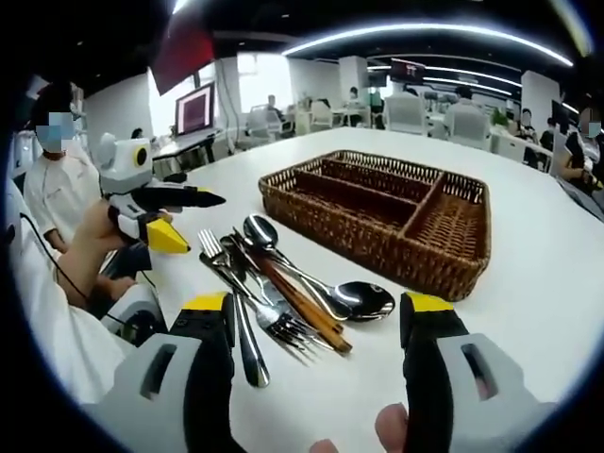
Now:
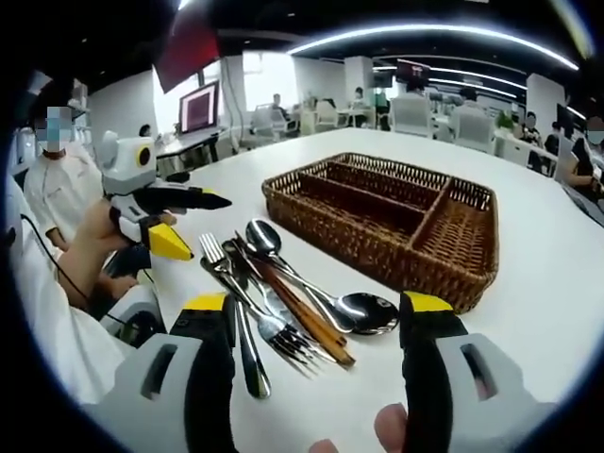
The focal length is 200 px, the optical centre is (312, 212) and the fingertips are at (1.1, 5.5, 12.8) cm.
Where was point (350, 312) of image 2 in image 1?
[345, 300]
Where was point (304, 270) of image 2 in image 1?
[300, 261]
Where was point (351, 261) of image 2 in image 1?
[346, 253]
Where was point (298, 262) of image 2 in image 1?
[294, 254]
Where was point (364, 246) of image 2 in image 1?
[358, 237]
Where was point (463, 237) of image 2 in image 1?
[456, 228]
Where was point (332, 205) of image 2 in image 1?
[327, 200]
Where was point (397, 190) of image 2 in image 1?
[390, 184]
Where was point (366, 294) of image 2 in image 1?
[361, 283]
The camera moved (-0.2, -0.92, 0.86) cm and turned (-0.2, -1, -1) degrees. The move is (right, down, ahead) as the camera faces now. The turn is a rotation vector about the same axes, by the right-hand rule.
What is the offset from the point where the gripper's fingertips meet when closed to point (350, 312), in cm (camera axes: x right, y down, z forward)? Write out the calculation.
In image 1: (345, 300)
Lens distortion: too large to triangulate
Depth ~ 16.0 cm
Right of the camera ~ 3.4 cm
Down from the camera ~ 9.0 cm
Offset = (right, down, depth) - fingertips = (3.4, 9.0, 16.0) - (1.1, 5.5, 12.8) = (2.3, 3.5, 3.2) cm
Between the fingers? no
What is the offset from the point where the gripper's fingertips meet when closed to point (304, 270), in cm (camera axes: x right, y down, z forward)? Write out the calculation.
In image 1: (300, 261)
Lens distortion: small
Without the rotation = (300, 261) rotated by (0.2, 1, 1) degrees = (303, 260)
Shift in y = 260 - 270 = -10 px
Pixels from centre = 260 - 212 = 48 px
Depth = (focal length * move down - pixels from centre * move ahead) / shift = (200 * (-0.92) - 48 * 0.86) / (-10) = (-184 - 41.28) / (-10) = -225.28 / (-10) = 22.5 cm
Right of the camera ~ -1.0 cm
Down from the camera ~ 6.7 cm
Offset = (right, down, depth) - fingertips = (-1.0, 6.7, 22.5) - (1.1, 5.5, 12.8) = (-2.1, 1.2, 9.7) cm
Between the fingers? no
